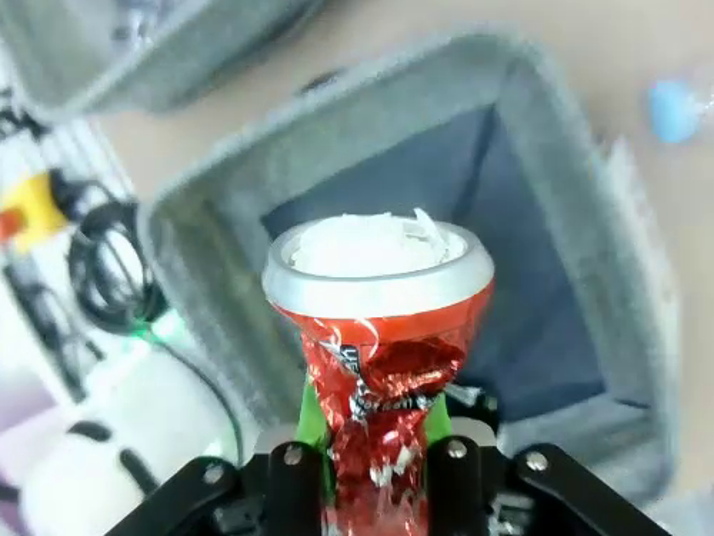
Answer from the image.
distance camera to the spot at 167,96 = 10 inches
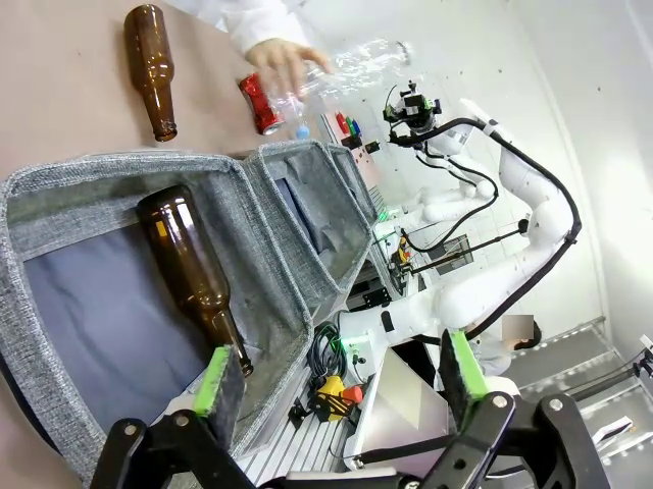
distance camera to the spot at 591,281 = 116 inches
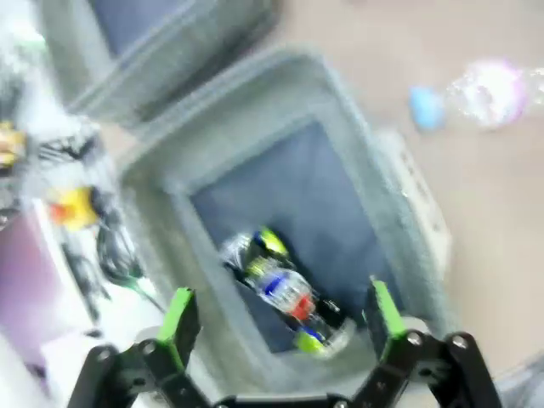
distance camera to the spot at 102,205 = 22 inches
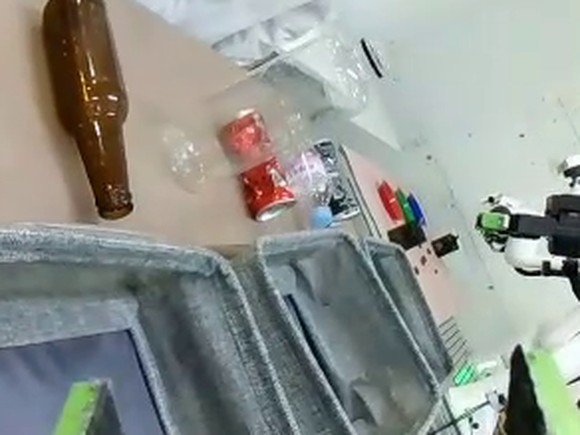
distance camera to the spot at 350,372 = 31 inches
